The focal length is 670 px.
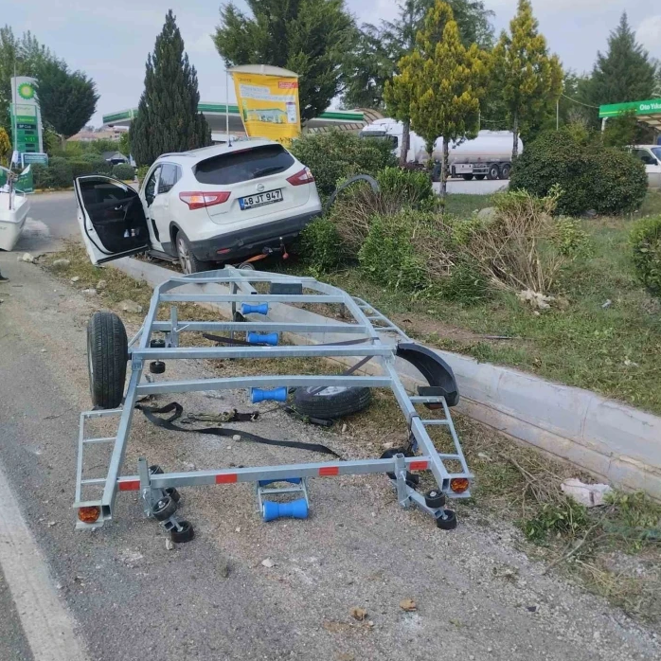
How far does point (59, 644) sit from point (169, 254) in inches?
293

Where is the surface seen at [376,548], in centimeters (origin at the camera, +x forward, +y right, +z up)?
(338, 23, -110)

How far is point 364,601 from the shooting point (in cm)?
297

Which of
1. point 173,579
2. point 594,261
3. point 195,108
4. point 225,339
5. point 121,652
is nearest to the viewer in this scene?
point 121,652

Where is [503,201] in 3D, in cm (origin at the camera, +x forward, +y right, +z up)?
(690, 177, 133)

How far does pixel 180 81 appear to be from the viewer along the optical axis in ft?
56.1

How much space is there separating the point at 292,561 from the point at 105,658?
97 cm

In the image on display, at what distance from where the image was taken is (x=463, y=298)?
22.8ft

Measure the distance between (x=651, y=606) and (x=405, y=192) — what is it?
6885mm

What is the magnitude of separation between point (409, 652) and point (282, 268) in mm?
7157

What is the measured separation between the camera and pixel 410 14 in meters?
28.0

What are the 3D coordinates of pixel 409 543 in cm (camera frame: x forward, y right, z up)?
(343, 40, -108)

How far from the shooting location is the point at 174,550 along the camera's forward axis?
10.9ft

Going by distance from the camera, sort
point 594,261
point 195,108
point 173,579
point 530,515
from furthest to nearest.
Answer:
1. point 195,108
2. point 594,261
3. point 530,515
4. point 173,579

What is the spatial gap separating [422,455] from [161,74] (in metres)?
15.9

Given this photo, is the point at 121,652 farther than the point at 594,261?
No

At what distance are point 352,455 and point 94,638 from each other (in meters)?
2.09

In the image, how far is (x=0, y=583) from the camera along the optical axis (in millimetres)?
3037

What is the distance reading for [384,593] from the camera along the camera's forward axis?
303 centimetres

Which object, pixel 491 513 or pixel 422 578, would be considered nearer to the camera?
pixel 422 578

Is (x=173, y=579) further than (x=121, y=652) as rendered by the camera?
Yes

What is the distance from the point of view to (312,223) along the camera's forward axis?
8710 mm

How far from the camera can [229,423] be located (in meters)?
4.95
